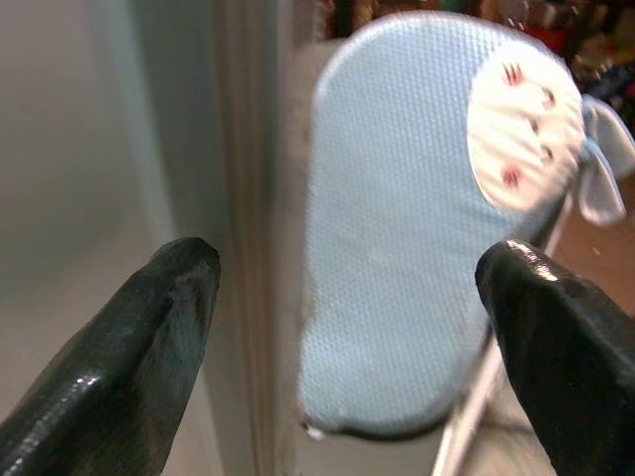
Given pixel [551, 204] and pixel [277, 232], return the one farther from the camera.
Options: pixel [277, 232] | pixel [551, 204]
pixel [551, 204]

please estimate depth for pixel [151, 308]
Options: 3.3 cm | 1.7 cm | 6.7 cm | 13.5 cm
6.7 cm

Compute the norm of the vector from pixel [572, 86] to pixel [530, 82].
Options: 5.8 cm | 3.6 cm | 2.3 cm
3.6 cm

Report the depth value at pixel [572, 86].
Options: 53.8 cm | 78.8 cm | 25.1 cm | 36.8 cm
36.8 cm

